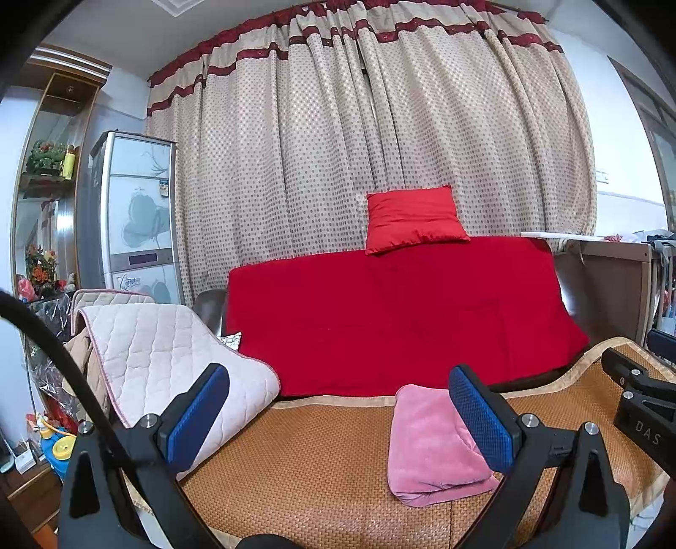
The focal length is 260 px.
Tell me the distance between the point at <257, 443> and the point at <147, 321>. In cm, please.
Roughly 57.3 centimetres
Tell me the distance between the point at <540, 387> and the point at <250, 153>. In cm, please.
Roughly 158.9 centimetres
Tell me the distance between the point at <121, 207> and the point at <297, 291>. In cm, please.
Roughly 101.3 centimetres
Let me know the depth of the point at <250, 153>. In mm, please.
Roughly 1155 millimetres
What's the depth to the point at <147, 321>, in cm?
Roughly 73.2 centimetres
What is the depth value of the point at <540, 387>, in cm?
Roughly 58.1 centimetres
